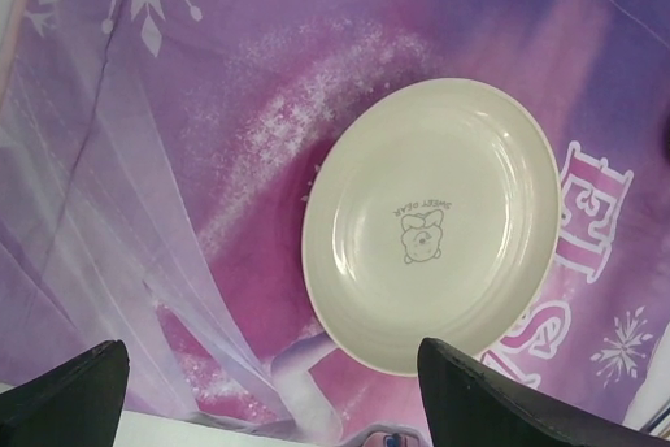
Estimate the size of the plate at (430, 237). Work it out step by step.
Real size ≈ 19.7 cm
Edges: (362, 363), (499, 90)
Size in pixels = √((499 - 362)² + (363 - 90)²) = 305 px
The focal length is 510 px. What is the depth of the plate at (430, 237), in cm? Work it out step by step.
Distance = focal length × real size / size in pixels = 510 × 19.7 / 305 = 32.9 cm
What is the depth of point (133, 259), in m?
0.301
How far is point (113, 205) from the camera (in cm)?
29.1
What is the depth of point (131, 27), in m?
0.270
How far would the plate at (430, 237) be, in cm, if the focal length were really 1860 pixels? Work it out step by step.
Distance = focal length × real size / size in pixels = 1860 × 19.7 / 305 = 120.1 cm
